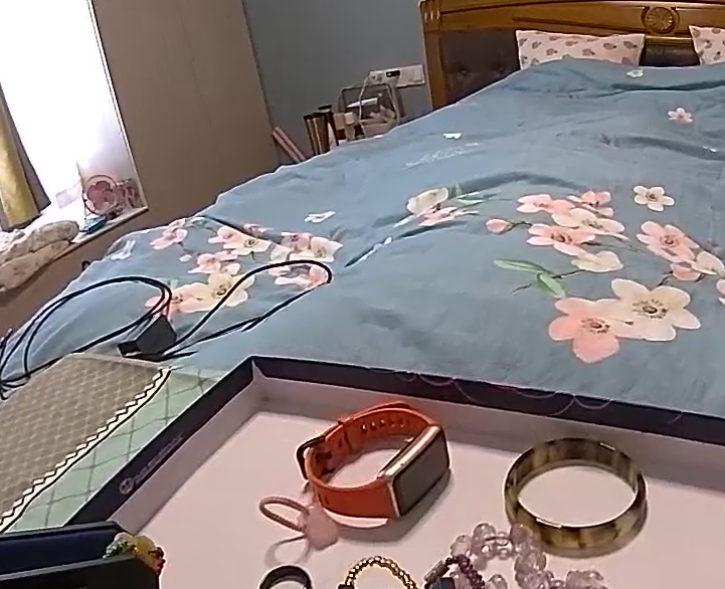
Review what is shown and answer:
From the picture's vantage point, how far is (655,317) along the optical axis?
50.4 centimetres

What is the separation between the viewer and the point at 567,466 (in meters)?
0.265

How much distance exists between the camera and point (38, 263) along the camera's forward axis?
208.6 centimetres

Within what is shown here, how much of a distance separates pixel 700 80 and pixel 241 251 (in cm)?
142.0

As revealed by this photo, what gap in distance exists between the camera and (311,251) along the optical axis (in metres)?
0.974

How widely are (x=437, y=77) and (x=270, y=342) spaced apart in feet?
6.691

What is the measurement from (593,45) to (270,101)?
5.435ft

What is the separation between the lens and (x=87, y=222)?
241.5cm

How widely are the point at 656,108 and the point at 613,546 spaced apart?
1.585 meters

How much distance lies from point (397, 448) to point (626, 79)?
1757mm

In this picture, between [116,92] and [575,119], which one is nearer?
[575,119]

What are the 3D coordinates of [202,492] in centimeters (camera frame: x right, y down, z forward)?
(-8.4, 10.0, 30.2)

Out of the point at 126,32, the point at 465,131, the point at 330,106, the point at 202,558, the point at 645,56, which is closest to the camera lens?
the point at 202,558

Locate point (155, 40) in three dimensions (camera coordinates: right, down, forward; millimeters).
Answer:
(-879, -1147, 2432)

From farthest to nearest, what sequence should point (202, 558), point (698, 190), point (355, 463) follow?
point (698, 190)
point (355, 463)
point (202, 558)

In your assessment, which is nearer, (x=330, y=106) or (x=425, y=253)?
(x=425, y=253)

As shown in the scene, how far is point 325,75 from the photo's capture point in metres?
2.761

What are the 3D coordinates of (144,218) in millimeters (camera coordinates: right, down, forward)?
(-906, -352, 2491)

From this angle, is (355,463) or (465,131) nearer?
(355,463)

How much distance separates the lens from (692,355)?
44.8 centimetres

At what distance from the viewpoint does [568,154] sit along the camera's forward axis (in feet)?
3.251

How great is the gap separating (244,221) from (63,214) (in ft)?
5.471

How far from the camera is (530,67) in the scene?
1.935 m
